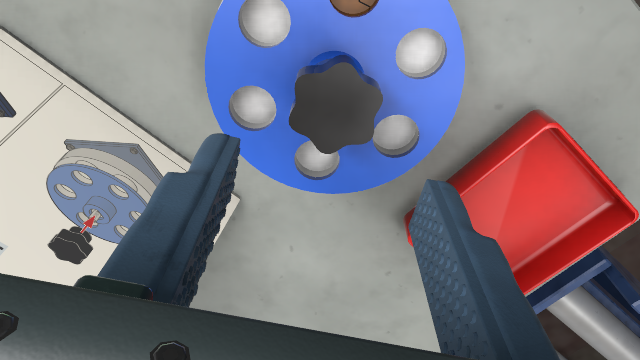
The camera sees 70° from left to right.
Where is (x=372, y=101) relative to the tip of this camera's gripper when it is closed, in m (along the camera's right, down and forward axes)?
(0.021, -0.037, 0.056)

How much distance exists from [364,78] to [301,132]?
0.125ft

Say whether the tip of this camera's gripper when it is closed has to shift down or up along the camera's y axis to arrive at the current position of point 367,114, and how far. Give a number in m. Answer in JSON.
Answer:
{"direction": "up", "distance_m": 0.031}

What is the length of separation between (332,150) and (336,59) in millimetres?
42

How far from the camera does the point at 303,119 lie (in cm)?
21.4

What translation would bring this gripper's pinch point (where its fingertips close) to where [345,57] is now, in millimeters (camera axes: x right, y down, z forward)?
(9, -57, 56)

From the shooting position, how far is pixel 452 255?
117mm

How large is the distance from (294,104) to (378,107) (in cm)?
3.9

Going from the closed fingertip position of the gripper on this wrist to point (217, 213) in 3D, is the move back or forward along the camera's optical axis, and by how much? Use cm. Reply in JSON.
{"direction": "back", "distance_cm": 2.9}

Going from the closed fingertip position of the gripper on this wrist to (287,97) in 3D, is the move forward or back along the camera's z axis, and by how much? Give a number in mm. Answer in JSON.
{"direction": "forward", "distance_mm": 102}

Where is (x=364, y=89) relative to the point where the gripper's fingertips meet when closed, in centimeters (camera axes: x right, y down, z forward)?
(1.7, -4.2, 5.4)

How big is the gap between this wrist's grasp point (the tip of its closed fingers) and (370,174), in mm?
127

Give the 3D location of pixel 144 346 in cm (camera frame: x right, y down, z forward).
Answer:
(-2.2, 2.1, 5.7)

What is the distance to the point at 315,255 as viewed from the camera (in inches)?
15.21

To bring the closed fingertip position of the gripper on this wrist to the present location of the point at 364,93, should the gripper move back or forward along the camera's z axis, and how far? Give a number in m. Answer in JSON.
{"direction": "forward", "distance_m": 0.055}

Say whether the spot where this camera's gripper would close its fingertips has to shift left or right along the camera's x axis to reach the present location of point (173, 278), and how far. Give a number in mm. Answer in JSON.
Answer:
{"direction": "left", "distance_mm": 30}

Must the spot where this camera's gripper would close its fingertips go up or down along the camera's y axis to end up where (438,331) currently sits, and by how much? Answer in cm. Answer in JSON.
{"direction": "down", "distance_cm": 3.7}

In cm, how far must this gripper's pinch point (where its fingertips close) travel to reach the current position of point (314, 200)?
20.9

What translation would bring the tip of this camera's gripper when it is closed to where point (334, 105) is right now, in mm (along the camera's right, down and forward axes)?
(4, -35, 58)

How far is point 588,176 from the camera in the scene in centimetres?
34.2
